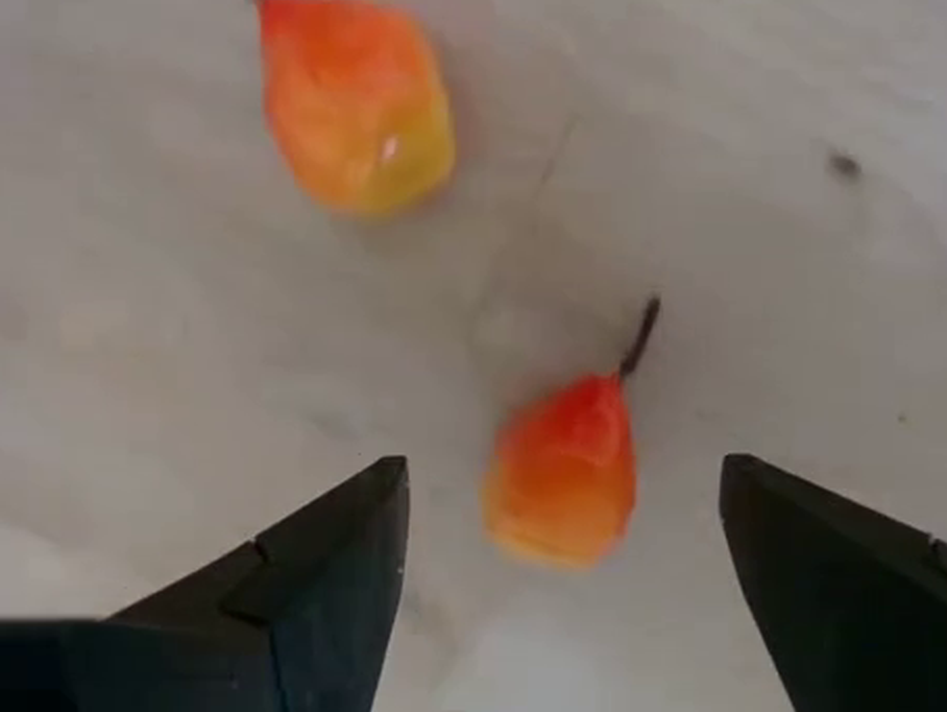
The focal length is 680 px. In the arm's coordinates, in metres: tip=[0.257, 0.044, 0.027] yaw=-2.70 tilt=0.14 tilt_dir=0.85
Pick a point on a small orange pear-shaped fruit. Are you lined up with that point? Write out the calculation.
Small orange pear-shaped fruit: pixel (564, 466)
Spot straight below the gripper: (565, 435)
Error right in the image ≈ 0.000 m
Error up in the image ≈ -0.004 m
Image right, in the arm's axes = (cos(yaw), sin(yaw)) = (cos(-2.70), sin(-2.70)) = (-0.904, -0.427)
Image up, in the arm's axes = (-sin(yaw), cos(yaw)) = (0.427, -0.904)
Move = error right · image right + error up · image up = 0.000 · (-0.904, -0.427) + (-0.004) · (0.427, -0.904) = (-0.002, 0.004) m
Goal = tip + move = (0.257, 0.044) + (-0.002, 0.004) = (0.255, 0.048) m
Length of the move = √((-0.002)² + 0.004²) = 0.004 m
Lined up (within 0.02 m)? 0.004 < 0.02, so yes
